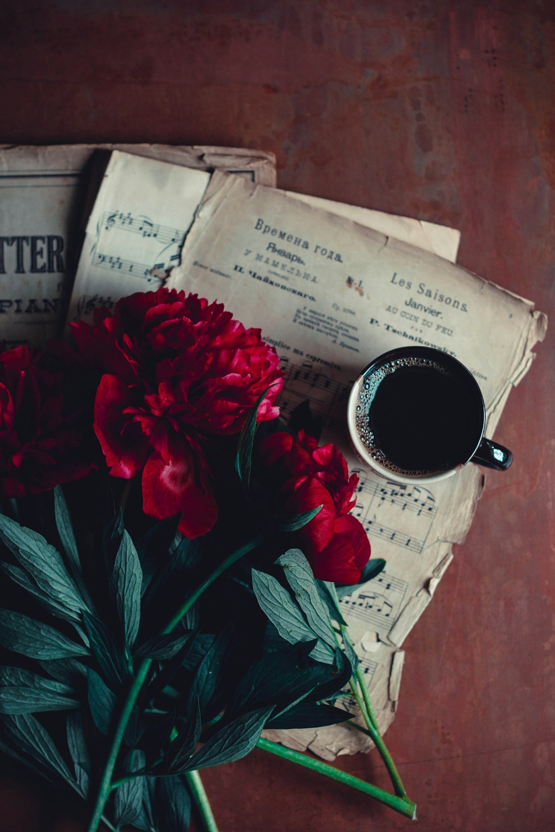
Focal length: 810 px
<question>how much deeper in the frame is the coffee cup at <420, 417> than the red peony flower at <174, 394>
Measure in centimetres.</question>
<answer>12.9 cm</answer>
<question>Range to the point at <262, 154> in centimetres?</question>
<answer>58.2 cm</answer>
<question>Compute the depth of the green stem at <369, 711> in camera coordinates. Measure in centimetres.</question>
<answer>53.4 cm</answer>
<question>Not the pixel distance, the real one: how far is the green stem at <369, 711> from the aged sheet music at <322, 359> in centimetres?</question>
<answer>23.9 cm</answer>
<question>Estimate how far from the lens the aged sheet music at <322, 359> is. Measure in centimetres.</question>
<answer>56.7 cm</answer>
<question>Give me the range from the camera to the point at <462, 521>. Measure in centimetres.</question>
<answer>57.2 cm</answer>
